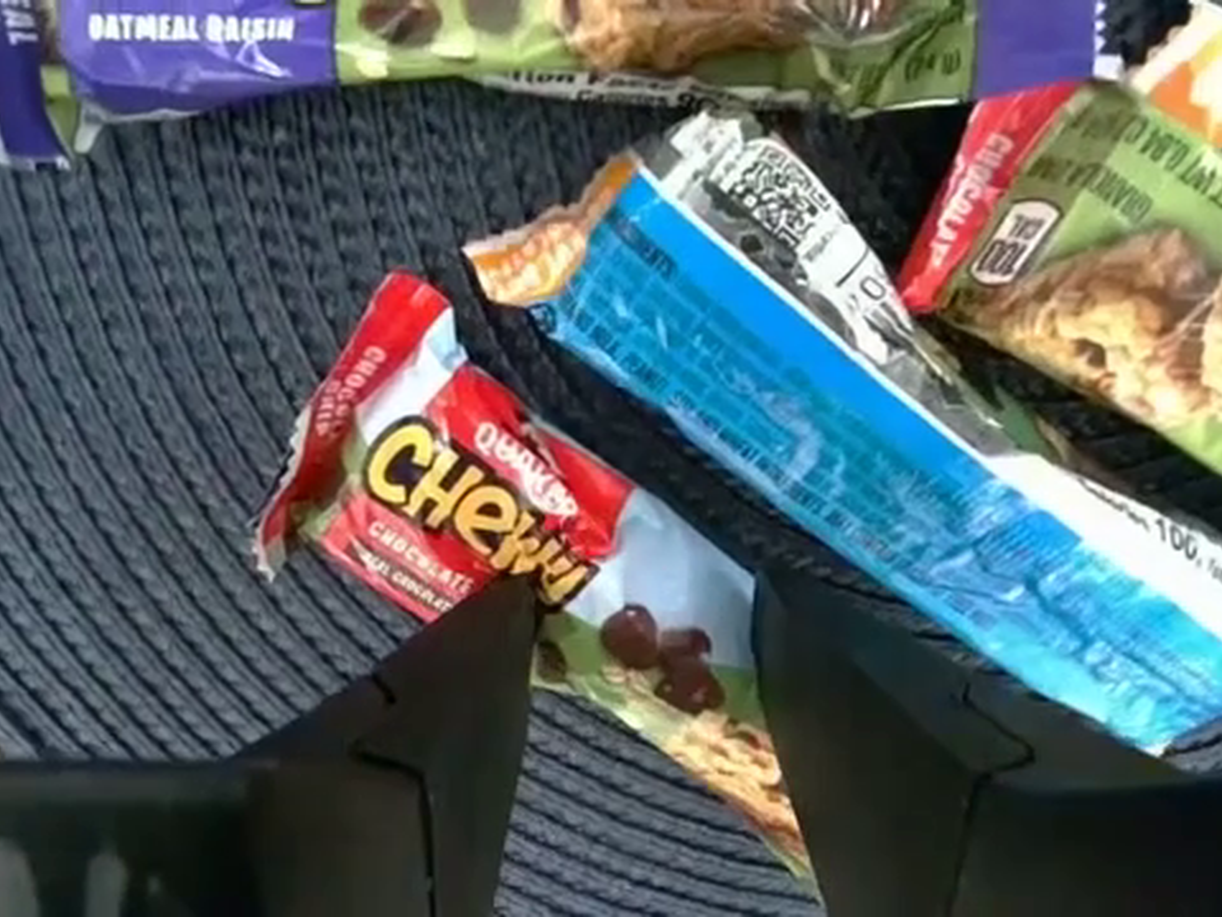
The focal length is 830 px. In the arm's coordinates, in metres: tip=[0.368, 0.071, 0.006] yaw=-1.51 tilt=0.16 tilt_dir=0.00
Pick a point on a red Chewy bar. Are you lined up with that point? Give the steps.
Red Chewy bar: at (477, 520)
Spot straight below the gripper: (647, 611)
Offset right in the picture: about -0.021 m
Offset up in the picture: about 0.014 m
Picture right, in the arm's axes = (cos(yaw), sin(yaw)) = (cos(-1.51), sin(-1.51)) = (0.061, -0.998)
Picture up, in the arm's axes = (-sin(yaw), cos(yaw)) = (0.998, 0.061)
Move = offset right * picture right + offset up * picture up = -0.021 * (0.061, -0.998) + 0.014 * (0.998, 0.061) = (0.013, 0.022) m
Target = tip + move = (0.368, 0.071) + (0.013, 0.022) = (0.381, 0.093) m
Length of the move = sqrt(0.013^2 + 0.022^2) = 0.026 m
Lined up (within 0.02 m)? 0.026 >= 0.02, so no
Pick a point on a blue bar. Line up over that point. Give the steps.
Blue bar: at (846, 436)
Spot straight below the gripper: (647, 611)
Offset right in the picture: about 0.022 m
Offset up in the picture: about 0.025 m
Picture right, in the arm's axes = (cos(yaw), sin(yaw)) = (cos(-1.51), sin(-1.51)) = (0.061, -0.998)
Picture up, in the arm's axes = (-sin(yaw), cos(yaw)) = (0.998, 0.061)
Move = offset right * picture right + offset up * picture up = 0.022 * (0.061, -0.998) + 0.025 * (0.998, 0.061) = (0.026, -0.020) m
Target = tip + move = (0.368, 0.071) + (0.026, -0.020) = (0.394, 0.051) m
Length of the move = sqrt(0.026^2 + (-0.020)^2) = 0.033 m
Lined up before moving (within 0.02 m)? 0.033 >= 0.02, so no
